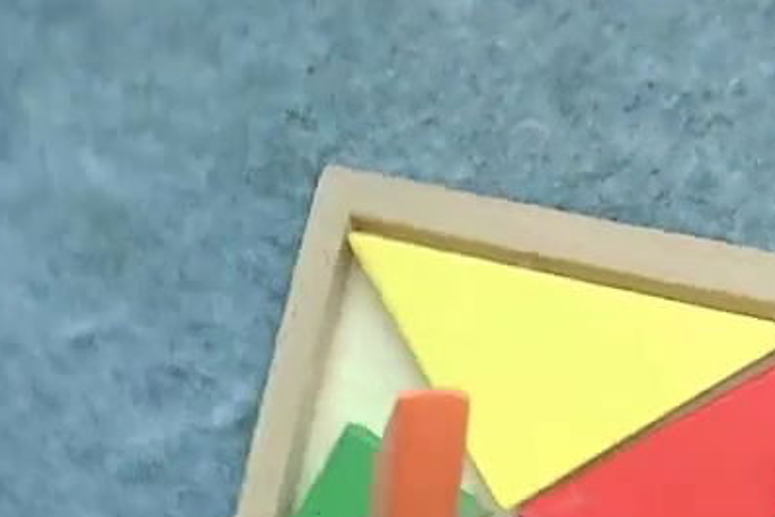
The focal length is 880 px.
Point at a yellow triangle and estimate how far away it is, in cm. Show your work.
Position in the image: (569, 365)
Endpoints: (526, 497), (573, 280)
Size in the image = √((573 - 526)² + (497 - 280)²) = 222 px
Real size ≈ 4.5 cm
Distance from the camera = focal length · real size / size in the image = 880 · 4.5 / 222 = 17.8 cm
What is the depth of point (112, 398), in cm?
21.3
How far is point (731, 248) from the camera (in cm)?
17.3
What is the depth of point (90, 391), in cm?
21.5
